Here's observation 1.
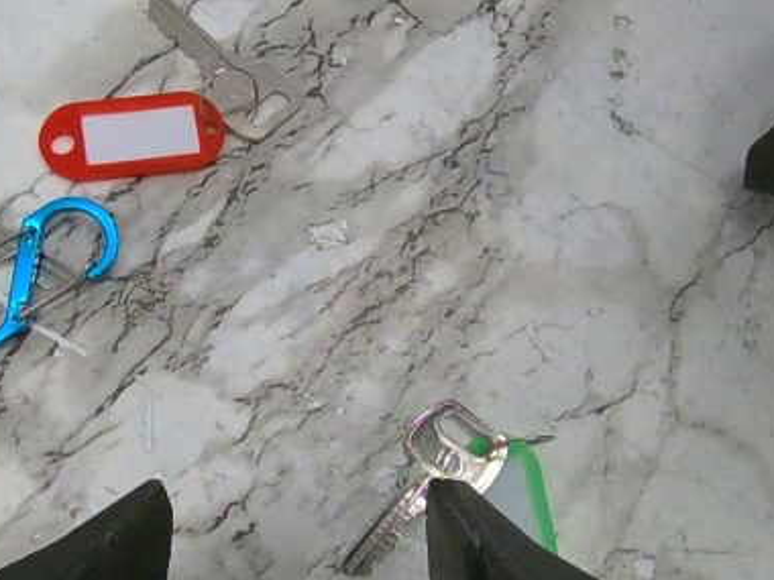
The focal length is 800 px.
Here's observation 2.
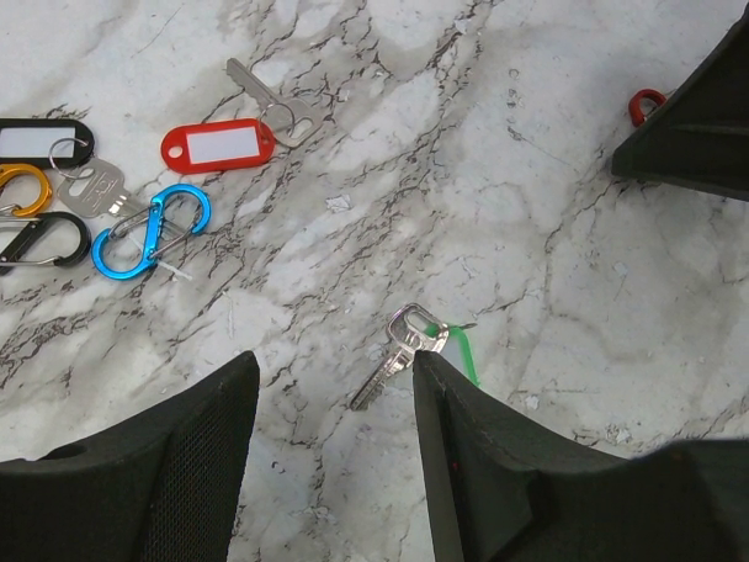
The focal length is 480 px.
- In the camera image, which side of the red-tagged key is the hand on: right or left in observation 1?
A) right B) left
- A) right
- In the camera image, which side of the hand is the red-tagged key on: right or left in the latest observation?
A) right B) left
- B) left
